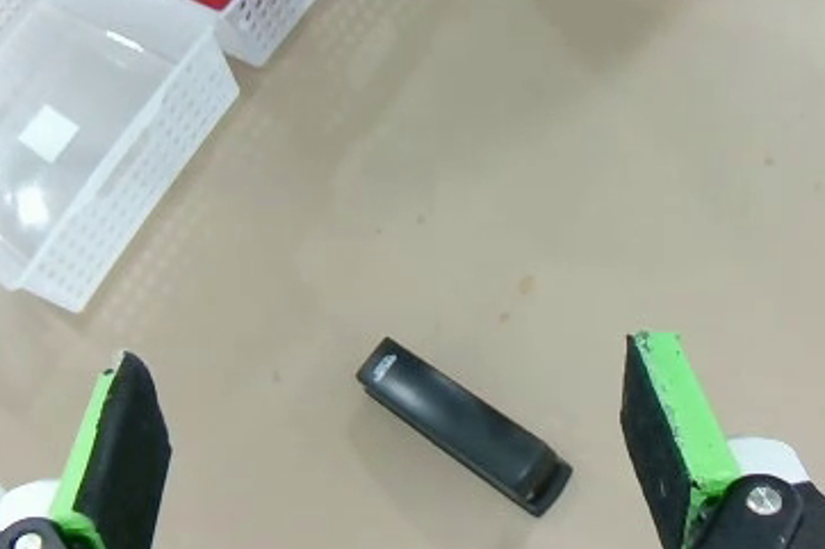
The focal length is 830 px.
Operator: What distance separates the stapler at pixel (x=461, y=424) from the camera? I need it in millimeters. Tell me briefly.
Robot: In this image, the depth of the stapler at pixel (x=461, y=424) is roughly 390 mm.
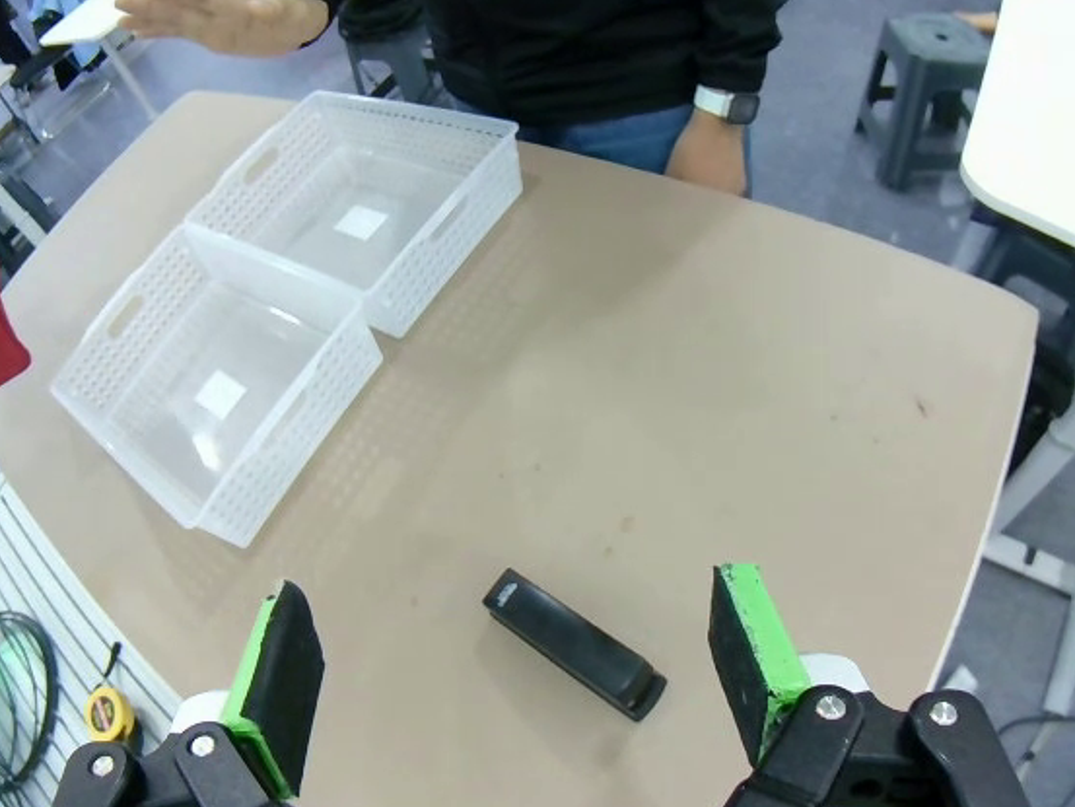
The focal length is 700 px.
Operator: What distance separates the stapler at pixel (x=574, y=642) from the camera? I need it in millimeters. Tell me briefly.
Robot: In this image, the depth of the stapler at pixel (x=574, y=642) is roughly 390 mm.
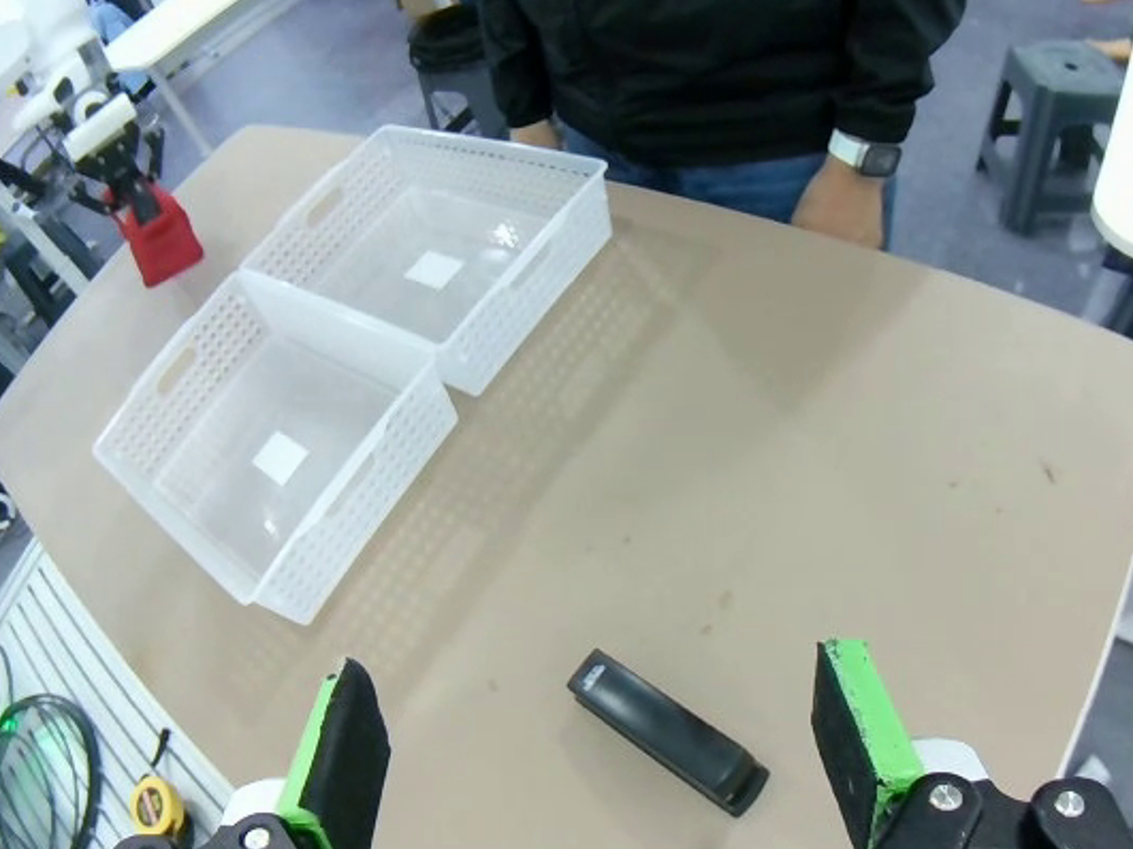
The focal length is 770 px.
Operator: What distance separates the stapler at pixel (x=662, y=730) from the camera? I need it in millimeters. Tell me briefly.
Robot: In this image, the depth of the stapler at pixel (x=662, y=730) is roughly 390 mm.
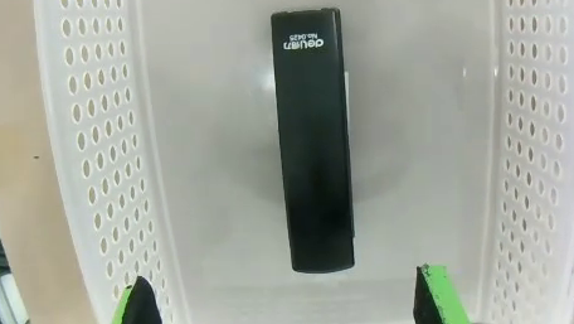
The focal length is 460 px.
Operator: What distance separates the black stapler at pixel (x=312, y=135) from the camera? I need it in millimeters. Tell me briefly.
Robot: In this image, the depth of the black stapler at pixel (x=312, y=135) is roughly 188 mm.
